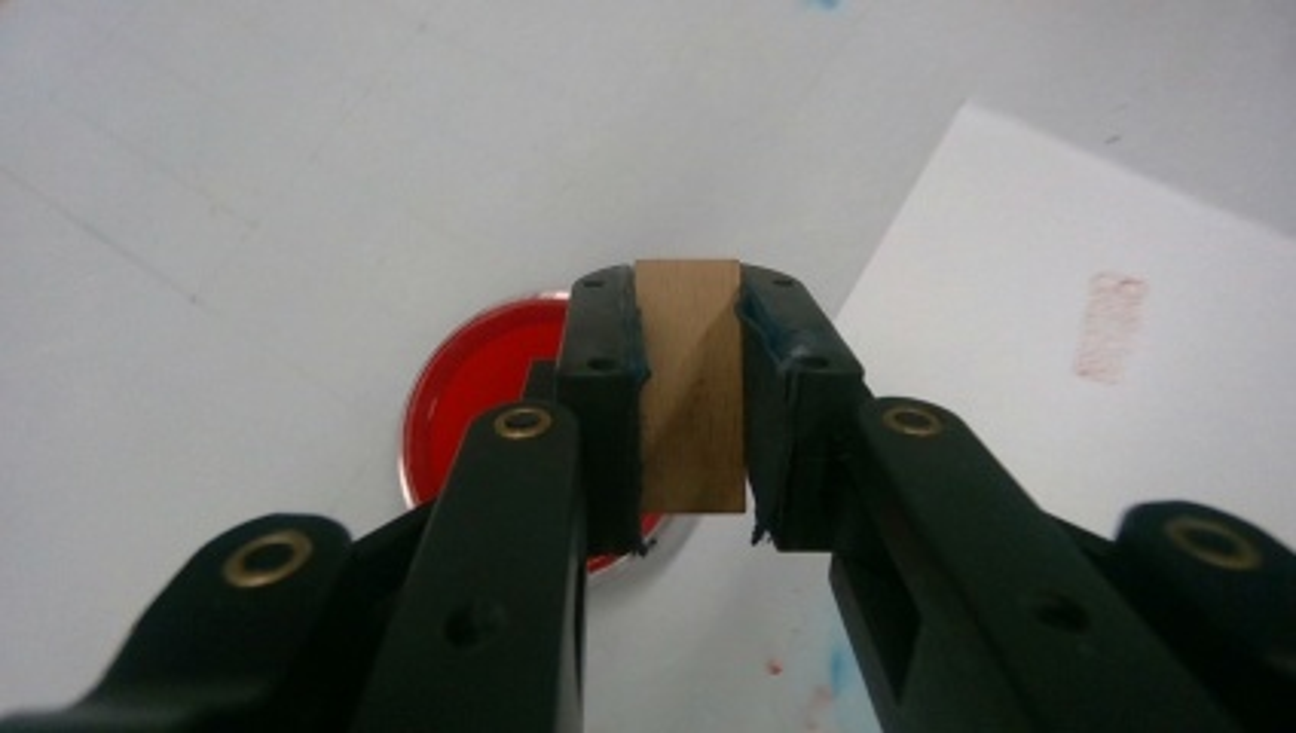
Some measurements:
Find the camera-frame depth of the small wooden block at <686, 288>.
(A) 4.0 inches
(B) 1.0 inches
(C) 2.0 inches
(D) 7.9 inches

A

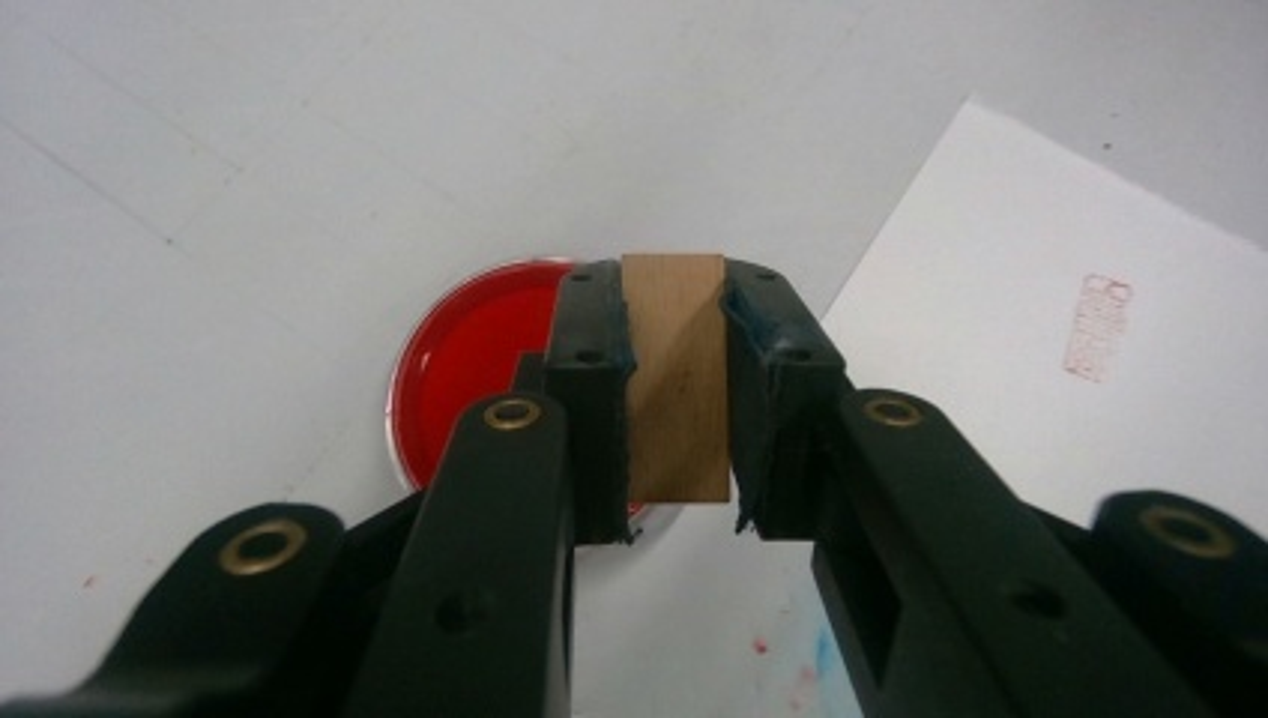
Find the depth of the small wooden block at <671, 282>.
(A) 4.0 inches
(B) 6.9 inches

A

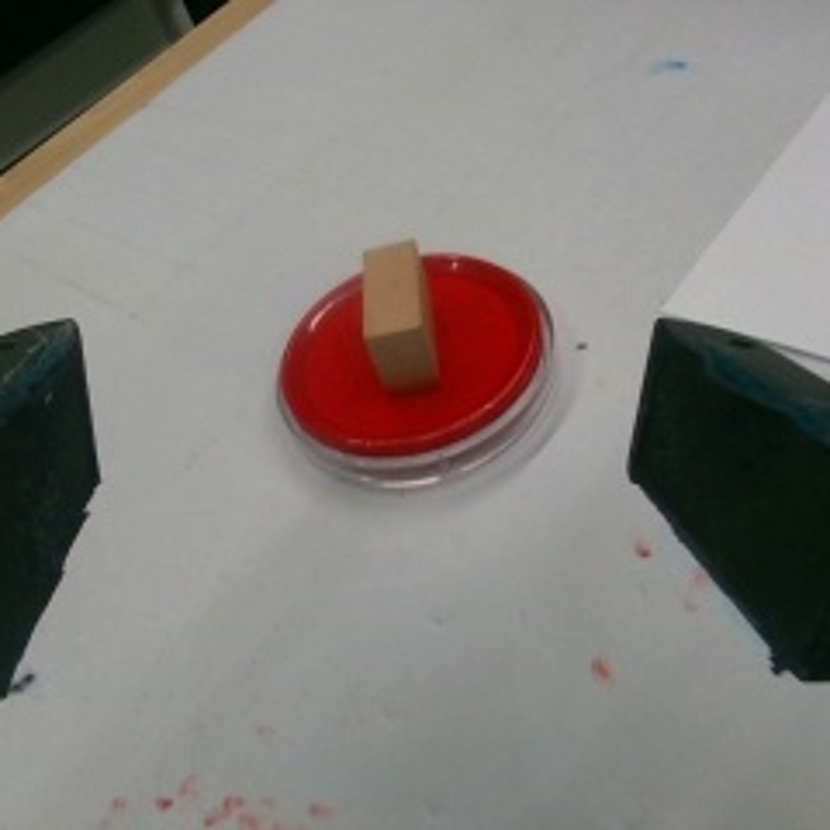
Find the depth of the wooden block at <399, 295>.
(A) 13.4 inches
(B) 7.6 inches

B

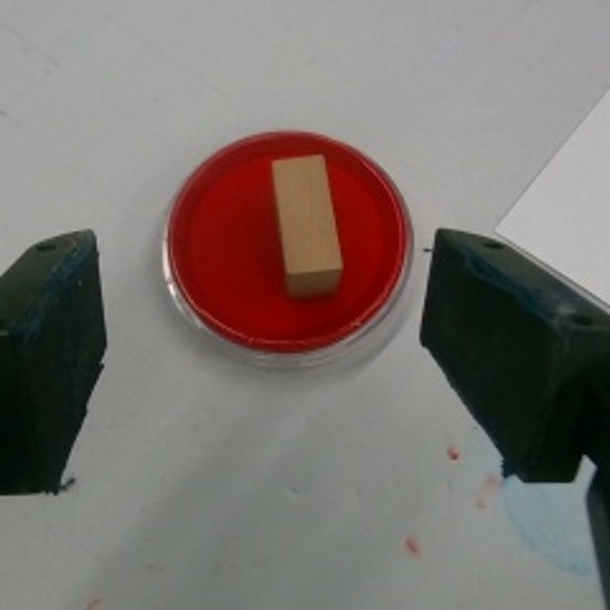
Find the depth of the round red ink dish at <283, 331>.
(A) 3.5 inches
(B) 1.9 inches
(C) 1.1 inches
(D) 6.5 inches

D

